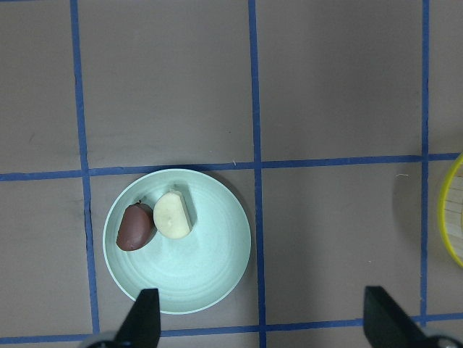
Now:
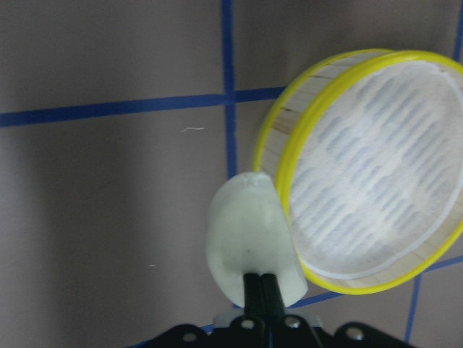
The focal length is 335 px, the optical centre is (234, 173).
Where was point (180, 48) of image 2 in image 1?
[399, 130]
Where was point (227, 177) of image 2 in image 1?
[421, 207]
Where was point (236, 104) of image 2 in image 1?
[428, 162]
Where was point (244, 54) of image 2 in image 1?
[434, 133]
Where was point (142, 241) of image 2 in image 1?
[365, 242]
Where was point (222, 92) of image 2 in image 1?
[420, 154]
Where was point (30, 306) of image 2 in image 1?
[297, 275]
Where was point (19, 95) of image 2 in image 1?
[317, 152]
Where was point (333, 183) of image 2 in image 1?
out of view
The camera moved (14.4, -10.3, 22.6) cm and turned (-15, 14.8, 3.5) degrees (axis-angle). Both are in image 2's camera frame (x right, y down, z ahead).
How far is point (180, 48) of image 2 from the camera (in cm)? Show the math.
Match in image 1: (399, 130)
Lens distortion: small
Corrected for the turn = (399, 130) rotated by (15, -14.8, -3.5) degrees = (304, 36)
Disparity in x = 304 - 180 = 124 px
Pixels from centre = 304 - 234 = 70 px
Depth = (focal length * move right - pixels from centre * move ahead) / disparity = (335 * 14.4 - 70 * 22.6) / 124 = (4824 - 1582) / 124 = 3242 / 124 = 26.1 cm
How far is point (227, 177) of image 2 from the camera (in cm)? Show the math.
Match in image 1: (421, 207)
Lens distortion: small
Corrected for the turn = (421, 207) rotated by (15, -14.8, -3.5) degrees = (320, 111)
Disparity in x = 320 - 227 = 93 px
Pixels from centre = 320 - 234 = 86 px
Depth = (focal length * move right - pixels from centre * move ahead) / disparity = (335 * 14.4 - 86 * 22.6) / 93 = (4824 - 1943.6) / 93 = 2880.4 / 93 = 31.0 cm
